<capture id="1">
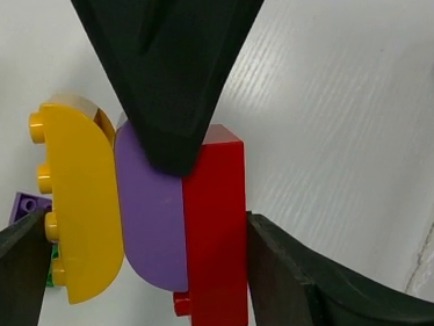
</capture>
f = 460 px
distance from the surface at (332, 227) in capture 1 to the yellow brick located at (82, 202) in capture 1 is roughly 0.256 metres
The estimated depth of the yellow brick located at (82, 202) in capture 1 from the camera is 0.131 metres.
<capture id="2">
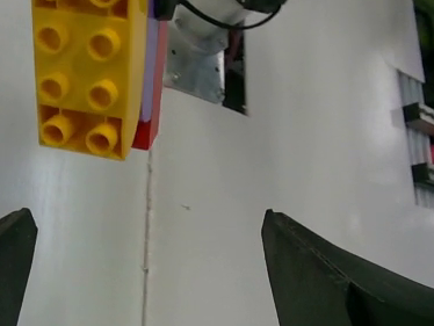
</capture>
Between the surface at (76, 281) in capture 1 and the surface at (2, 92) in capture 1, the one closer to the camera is the surface at (76, 281) in capture 1.
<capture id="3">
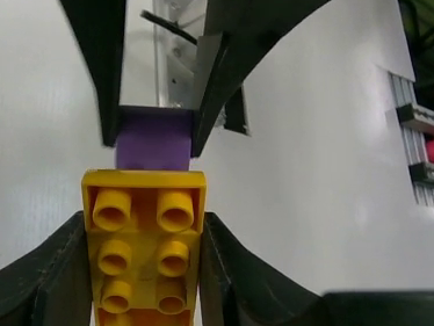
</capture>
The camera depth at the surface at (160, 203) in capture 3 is 0.123 metres.
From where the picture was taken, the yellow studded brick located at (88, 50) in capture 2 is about 0.127 metres away.
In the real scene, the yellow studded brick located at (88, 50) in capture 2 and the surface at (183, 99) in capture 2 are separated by 0.349 metres, point to point.
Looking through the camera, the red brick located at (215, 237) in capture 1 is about 0.141 metres away.
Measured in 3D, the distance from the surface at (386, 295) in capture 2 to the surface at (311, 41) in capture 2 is 0.627 metres.
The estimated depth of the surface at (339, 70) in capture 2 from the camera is 0.700 metres.
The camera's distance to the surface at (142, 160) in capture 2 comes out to 0.425 metres.
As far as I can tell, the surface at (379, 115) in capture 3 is 0.781 metres from the camera.
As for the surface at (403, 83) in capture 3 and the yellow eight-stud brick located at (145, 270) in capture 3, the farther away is the surface at (403, 83) in capture 3.
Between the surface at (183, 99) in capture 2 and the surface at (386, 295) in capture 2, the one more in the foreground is the surface at (386, 295) in capture 2.
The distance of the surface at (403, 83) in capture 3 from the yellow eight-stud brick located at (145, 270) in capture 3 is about 0.846 metres.
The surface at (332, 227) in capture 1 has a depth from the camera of 0.351 metres.
